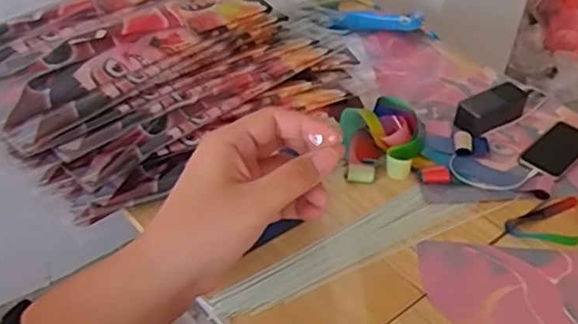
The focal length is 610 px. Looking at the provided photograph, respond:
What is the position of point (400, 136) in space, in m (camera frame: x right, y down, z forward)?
(0.179, -0.041, 0.978)

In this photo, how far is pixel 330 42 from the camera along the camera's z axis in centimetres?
115.1

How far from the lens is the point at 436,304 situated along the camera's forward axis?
0.80m

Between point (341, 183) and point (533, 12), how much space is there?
145.0cm

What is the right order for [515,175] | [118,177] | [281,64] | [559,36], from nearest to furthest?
[118,177] → [515,175] → [281,64] → [559,36]

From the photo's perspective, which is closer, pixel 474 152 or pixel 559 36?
pixel 474 152

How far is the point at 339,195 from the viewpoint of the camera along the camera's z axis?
0.94 meters

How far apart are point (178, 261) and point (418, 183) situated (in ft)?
2.17

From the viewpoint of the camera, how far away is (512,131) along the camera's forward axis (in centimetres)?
106.9

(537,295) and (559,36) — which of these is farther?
(559,36)

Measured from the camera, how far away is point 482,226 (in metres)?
0.90

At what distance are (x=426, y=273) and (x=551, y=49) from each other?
1503 mm

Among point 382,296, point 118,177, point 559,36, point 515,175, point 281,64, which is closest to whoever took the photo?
point 382,296

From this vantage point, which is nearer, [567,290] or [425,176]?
[567,290]

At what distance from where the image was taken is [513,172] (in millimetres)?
982

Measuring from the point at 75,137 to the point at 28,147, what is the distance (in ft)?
0.21

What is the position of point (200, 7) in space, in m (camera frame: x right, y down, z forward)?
(-0.151, -0.264, 1.066)

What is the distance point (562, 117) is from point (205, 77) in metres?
0.63

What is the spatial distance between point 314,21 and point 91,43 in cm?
41.7

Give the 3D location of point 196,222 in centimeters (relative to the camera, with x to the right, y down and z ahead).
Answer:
(-5.3, 3.5, 35.4)

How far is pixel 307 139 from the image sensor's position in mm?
403

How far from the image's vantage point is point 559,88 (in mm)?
2027

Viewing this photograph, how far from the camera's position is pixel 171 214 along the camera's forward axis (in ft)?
1.20
